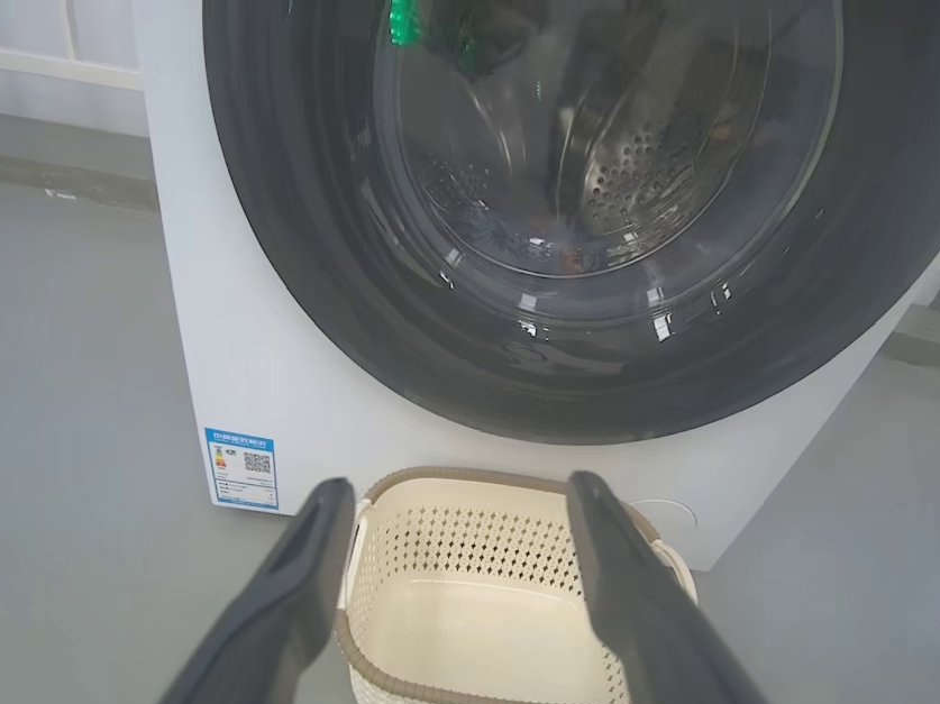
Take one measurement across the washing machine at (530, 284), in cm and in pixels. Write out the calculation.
Actual span ~ 52.5 cm
Opposite edges: (173, 284), (911, 284)
Apparent span = 911 - 173 = 738 px
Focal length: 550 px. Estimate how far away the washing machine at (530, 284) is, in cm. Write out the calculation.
Distance from the camera = focal length * actual span / apparent span = 550 * 52.5 / 738 = 39.1 cm
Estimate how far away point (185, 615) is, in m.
0.487
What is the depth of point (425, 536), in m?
0.549
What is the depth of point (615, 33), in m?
0.328
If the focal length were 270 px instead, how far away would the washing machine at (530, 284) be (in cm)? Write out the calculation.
Distance from the camera = focal length * actual span / apparent span = 270 * 52.5 / 738 = 19.2 cm
